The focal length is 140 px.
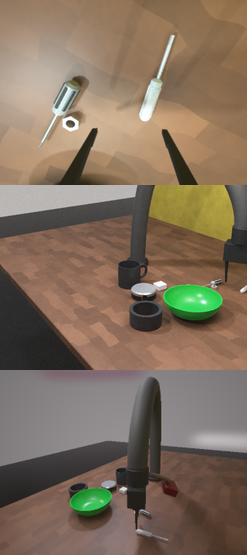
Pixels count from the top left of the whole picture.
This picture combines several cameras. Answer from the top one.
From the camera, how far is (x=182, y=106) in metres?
0.17

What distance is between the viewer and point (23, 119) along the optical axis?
0.621ft

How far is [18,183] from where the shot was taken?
238mm

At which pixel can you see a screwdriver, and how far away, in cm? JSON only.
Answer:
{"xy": [62, 103], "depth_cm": 15.7}

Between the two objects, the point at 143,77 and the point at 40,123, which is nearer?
the point at 143,77

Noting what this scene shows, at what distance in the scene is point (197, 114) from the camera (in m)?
0.18

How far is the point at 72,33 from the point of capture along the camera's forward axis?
0.474 feet

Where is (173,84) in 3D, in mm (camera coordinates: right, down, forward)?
(62, -10, 163)

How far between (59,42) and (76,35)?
21mm

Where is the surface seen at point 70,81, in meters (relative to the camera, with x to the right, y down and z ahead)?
(-0.059, -0.013, 0.155)

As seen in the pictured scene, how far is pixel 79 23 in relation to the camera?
0.461 ft

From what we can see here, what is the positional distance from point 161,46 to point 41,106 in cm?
16.6

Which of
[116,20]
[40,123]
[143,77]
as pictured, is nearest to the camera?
[116,20]

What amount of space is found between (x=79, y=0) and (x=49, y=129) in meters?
0.16

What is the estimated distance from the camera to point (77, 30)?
0.14 metres

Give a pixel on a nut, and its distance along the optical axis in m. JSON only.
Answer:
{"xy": [70, 125], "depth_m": 0.185}

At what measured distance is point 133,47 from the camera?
5.82 inches

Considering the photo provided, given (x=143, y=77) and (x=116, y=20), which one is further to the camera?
(x=143, y=77)

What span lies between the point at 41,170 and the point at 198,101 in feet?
0.84
